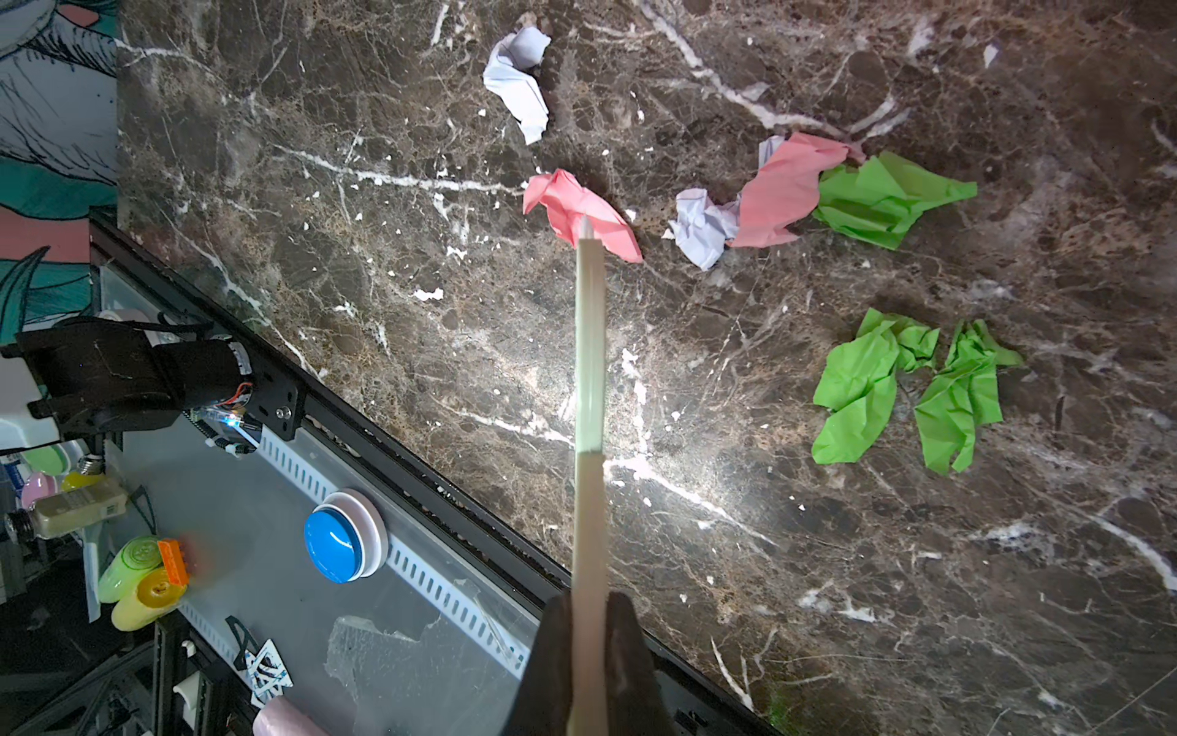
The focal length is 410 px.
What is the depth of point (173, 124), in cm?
43.5
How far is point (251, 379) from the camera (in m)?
0.444
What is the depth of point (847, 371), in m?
0.221
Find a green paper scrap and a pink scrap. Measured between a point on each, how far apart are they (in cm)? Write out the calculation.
Green paper scrap: at (876, 197), depth: about 21.2 cm
Pink scrap: at (553, 190), depth: about 26.3 cm
Difference across the image: about 17.1 cm
Depth difference = 26.3 - 21.2 = 5.1 cm
Straight-line distance = sqrt(difference across the image^2 + depth difference^2) = sqrt(17.1^2 + 5.1^2) = 17.8 cm
